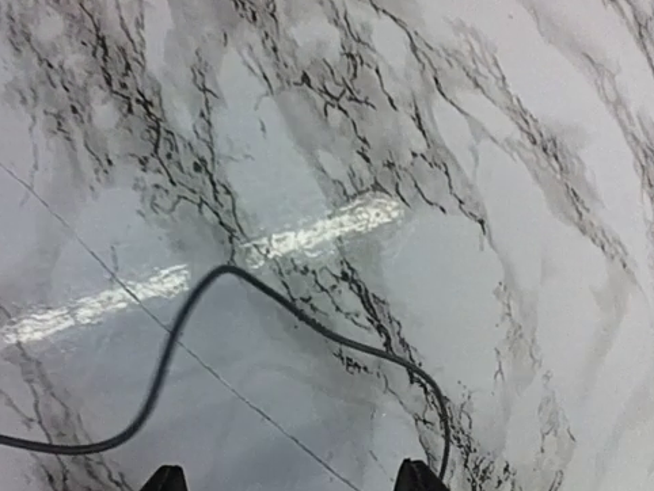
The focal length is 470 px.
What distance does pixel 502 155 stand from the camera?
16.0 centimetres

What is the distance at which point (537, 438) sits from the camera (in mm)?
157

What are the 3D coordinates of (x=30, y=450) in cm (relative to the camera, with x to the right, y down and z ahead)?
(-9.2, 6.5, 11.6)

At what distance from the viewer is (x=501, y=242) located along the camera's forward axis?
15.7 cm

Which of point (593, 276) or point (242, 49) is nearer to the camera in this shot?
point (242, 49)

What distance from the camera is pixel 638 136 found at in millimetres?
180

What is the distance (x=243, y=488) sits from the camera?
132 millimetres

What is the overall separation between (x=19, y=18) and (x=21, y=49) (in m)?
0.013

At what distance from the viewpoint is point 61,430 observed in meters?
0.120

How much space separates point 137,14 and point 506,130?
136 mm

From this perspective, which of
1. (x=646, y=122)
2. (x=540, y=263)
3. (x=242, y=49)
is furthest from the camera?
(x=646, y=122)

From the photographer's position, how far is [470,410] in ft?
0.494

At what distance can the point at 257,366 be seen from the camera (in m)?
0.135

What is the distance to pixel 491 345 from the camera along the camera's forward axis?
15.4 centimetres

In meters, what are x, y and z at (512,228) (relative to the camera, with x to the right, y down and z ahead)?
(0.066, -0.006, 0.159)

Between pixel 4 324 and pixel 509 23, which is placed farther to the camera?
pixel 509 23

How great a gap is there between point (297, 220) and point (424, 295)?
4.7 cm

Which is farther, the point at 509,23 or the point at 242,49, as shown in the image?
the point at 509,23

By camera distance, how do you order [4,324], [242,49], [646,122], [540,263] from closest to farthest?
[4,324], [242,49], [540,263], [646,122]

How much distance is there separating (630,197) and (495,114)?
0.077 meters

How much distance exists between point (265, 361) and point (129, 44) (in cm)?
11.0

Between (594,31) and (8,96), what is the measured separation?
0.241 metres

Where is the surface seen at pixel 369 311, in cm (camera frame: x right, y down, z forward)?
(1.3, 2.0, 14.4)
